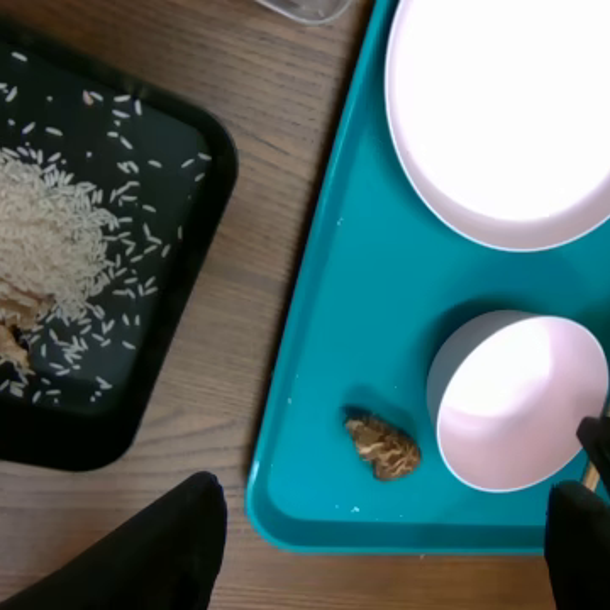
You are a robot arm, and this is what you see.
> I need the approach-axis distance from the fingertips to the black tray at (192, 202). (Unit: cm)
20.3 cm.
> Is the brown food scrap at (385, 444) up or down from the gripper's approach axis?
Down.
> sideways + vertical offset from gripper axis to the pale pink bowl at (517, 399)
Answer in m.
0.091 m to the right, then 0.156 m down.
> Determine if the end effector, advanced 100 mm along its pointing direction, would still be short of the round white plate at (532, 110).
Yes.
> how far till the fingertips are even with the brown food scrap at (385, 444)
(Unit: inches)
7.7 in.
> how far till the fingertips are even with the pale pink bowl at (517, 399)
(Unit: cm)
24.7 cm.
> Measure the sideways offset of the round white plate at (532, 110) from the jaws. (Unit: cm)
8.5 cm to the right.
